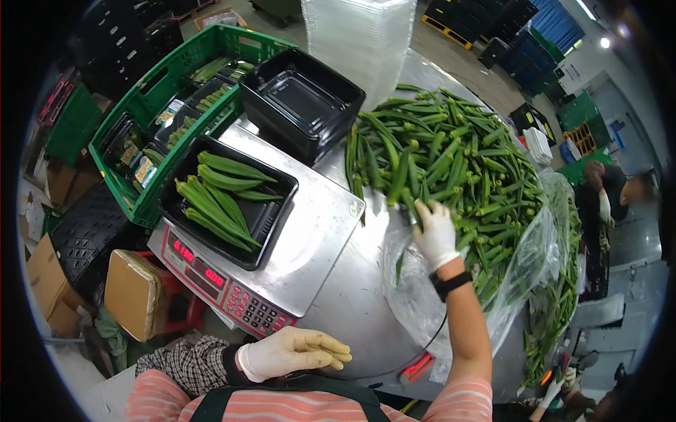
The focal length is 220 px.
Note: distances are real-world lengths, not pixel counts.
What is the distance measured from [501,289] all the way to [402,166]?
0.43m

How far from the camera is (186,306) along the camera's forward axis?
2.549 ft

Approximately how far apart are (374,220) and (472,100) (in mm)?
718

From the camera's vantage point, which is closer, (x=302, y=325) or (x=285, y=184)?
(x=285, y=184)

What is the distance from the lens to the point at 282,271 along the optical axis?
304 mm

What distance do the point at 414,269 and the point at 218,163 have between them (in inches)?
17.55

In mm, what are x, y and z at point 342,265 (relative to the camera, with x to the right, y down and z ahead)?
(-7, 109, 437)

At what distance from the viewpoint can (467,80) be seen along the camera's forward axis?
201.0 centimetres

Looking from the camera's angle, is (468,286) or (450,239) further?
(450,239)

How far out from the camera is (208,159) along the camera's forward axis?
27.7cm

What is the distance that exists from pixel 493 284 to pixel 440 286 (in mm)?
302

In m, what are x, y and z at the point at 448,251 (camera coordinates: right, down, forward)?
(0.187, 0.070, 0.356)

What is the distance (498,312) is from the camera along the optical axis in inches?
17.58

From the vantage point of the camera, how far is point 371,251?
458 mm

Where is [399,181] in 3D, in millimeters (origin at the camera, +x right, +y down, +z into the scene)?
(111, -63, 433)

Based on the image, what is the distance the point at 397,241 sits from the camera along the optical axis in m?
0.47

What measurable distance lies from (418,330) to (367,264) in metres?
0.20

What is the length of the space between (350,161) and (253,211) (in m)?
0.25

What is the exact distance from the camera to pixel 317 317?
0.39 metres

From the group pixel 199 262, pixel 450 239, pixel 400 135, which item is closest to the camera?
pixel 199 262

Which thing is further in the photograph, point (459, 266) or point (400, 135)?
point (400, 135)

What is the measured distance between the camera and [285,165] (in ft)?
1.13

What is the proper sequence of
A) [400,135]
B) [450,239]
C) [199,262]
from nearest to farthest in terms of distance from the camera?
[199,262] → [450,239] → [400,135]
